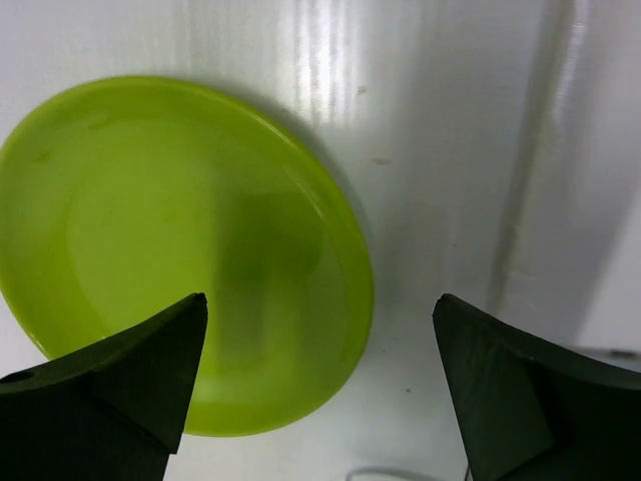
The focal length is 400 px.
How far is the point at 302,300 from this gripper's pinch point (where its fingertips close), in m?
0.01

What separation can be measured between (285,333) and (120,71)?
11.5 centimetres

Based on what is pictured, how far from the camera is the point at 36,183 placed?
0.15 m

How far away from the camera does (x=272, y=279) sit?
0.515 ft

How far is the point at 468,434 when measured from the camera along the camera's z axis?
0.12 m

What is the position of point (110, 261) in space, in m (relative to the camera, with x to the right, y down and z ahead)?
(-0.090, 0.006, 0.162)

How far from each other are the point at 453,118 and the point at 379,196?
35mm

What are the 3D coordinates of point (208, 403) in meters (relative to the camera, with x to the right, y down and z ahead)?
(-0.056, 0.074, 0.183)

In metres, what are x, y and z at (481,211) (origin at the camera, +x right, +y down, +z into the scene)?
(0.054, -0.012, 0.137)

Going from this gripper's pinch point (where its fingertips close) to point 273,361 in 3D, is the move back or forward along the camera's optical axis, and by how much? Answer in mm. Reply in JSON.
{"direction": "forward", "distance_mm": 23}

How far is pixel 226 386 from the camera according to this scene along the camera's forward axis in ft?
0.59

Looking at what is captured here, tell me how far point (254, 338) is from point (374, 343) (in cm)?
5.1

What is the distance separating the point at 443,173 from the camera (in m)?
0.13

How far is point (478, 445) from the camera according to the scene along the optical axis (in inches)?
4.26

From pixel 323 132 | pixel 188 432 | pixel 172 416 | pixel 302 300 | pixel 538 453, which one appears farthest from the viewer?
pixel 188 432

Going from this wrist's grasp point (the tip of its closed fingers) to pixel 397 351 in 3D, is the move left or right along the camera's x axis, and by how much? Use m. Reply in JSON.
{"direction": "right", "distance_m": 0.032}

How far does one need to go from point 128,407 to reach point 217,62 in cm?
10.6

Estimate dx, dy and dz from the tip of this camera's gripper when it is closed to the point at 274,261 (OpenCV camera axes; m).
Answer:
(-0.018, -0.016, 0.005)

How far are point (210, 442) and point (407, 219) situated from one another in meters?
0.15

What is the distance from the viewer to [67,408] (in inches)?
2.66

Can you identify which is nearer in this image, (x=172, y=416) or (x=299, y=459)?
(x=172, y=416)

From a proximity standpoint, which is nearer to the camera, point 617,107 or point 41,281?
point 617,107

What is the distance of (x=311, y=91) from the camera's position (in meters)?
0.13

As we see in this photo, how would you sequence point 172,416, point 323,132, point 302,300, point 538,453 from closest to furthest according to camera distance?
1. point 538,453
2. point 172,416
3. point 323,132
4. point 302,300

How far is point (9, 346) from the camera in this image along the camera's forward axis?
0.629 ft

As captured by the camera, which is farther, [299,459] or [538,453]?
[299,459]
